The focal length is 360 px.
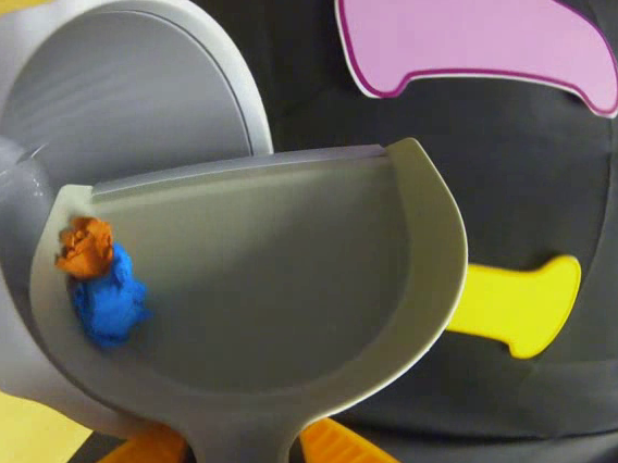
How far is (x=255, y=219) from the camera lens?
0.578 feet

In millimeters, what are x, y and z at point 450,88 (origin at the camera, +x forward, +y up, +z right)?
(287, 154, 142)

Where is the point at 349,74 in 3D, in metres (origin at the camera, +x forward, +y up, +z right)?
(0.323, 0.182, 0.049)

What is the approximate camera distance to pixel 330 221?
177 mm

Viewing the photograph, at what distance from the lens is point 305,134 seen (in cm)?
37.3

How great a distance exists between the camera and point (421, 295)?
146 mm

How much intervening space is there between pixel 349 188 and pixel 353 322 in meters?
0.079

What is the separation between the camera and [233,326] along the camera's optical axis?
151 millimetres

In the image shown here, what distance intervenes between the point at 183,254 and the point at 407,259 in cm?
11.2

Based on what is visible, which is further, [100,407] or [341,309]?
[341,309]

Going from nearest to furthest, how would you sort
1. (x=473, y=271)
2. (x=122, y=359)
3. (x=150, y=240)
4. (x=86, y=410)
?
(x=86, y=410) < (x=122, y=359) < (x=150, y=240) < (x=473, y=271)

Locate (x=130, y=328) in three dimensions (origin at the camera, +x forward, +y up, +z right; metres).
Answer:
(0.139, -0.051, -0.082)

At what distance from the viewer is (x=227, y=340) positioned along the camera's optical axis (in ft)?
0.482

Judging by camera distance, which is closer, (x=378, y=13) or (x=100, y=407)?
(x=100, y=407)

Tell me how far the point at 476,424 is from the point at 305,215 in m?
0.539

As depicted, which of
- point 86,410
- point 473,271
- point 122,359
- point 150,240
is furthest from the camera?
point 473,271

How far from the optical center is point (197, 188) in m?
0.178

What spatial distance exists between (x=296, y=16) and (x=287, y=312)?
33.6cm

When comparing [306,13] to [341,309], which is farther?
[306,13]

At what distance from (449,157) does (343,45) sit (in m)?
0.164

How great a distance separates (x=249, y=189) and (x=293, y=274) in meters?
0.056

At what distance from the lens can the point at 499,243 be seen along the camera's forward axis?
0.339 metres

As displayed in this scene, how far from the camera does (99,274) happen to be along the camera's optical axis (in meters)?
0.142
